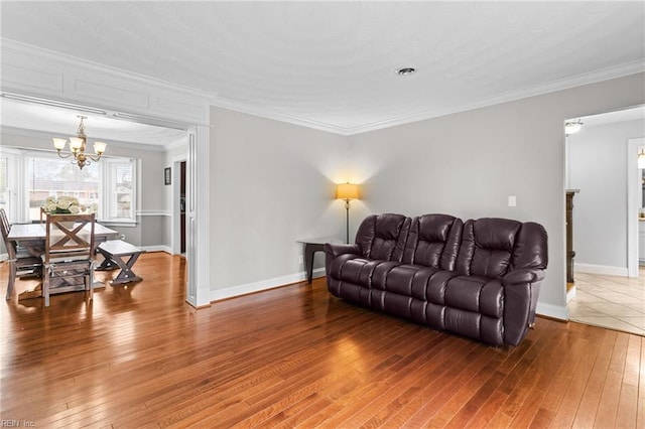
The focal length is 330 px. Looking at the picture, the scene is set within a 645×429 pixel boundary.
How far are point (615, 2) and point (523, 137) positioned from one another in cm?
168

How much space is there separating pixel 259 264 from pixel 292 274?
2.11 feet

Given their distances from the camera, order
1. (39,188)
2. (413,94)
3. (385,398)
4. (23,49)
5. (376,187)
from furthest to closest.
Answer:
(39,188) > (376,187) > (413,94) > (23,49) > (385,398)

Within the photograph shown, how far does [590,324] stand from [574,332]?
1.10 feet

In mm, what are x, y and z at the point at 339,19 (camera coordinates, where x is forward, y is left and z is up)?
(2193, -111, 1307)

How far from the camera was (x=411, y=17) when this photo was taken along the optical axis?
2.18 meters

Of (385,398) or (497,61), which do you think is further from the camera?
(497,61)

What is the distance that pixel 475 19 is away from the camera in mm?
2195

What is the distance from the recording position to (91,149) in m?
6.59

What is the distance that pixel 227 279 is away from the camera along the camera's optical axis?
13.4 feet

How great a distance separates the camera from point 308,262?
4875mm

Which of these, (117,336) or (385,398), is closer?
(385,398)

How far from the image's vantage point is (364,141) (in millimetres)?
5277

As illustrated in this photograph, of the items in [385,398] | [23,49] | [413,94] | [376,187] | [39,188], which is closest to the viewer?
[385,398]

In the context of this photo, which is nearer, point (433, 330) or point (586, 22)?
point (586, 22)

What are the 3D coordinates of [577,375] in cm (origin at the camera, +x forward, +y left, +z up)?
(228, -178, -112)

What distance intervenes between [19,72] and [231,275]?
8.98 feet

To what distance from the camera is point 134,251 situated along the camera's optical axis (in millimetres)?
4750

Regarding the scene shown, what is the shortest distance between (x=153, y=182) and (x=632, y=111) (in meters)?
8.72

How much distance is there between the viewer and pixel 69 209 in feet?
14.0

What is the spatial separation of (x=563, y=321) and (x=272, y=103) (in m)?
4.00

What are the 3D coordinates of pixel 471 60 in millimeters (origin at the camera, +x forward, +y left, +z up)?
(2828, -1285, 1328)

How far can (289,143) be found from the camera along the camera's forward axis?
4.73 metres
